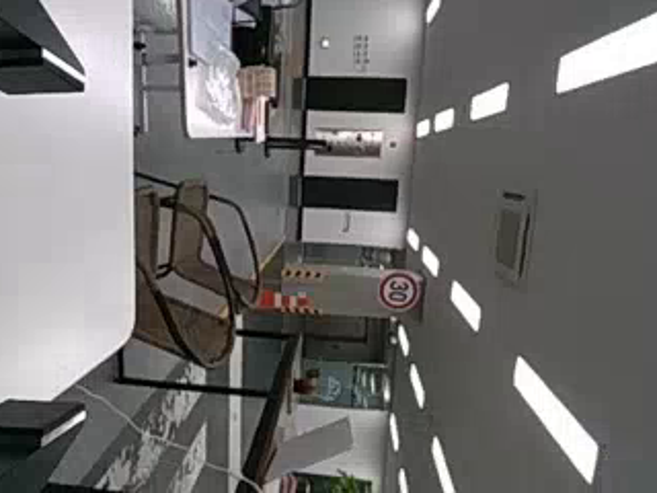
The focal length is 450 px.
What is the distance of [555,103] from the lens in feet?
12.010

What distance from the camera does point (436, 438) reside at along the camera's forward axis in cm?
673.1

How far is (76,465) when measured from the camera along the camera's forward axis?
6.511 feet

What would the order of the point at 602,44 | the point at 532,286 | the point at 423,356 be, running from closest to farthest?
the point at 602,44 → the point at 532,286 → the point at 423,356

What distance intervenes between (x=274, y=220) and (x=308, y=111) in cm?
380.8

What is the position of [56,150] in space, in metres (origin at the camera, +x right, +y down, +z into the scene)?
(-0.297, -0.104, 0.463)

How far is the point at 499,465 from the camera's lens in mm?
4341

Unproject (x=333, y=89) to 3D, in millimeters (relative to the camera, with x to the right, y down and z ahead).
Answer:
(95, -3644, 10333)

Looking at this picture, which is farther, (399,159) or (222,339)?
(399,159)

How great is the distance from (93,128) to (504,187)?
465.1 cm

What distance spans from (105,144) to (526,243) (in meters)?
3.969

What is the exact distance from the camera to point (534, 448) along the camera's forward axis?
12.016ft

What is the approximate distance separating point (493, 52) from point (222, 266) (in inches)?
190.65

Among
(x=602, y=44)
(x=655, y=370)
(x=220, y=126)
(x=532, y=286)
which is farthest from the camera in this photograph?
(x=532, y=286)

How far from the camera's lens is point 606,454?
8.998 ft

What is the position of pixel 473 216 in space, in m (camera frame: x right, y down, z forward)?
(1.779, -0.371, 5.671)

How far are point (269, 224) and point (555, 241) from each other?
4.776m

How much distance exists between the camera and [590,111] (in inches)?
122.74

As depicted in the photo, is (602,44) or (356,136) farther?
(356,136)

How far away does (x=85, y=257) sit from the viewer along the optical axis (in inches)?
20.85

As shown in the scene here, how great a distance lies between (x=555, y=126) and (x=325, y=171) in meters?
7.391

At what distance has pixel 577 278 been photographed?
317.2 centimetres

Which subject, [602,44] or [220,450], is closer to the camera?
[602,44]
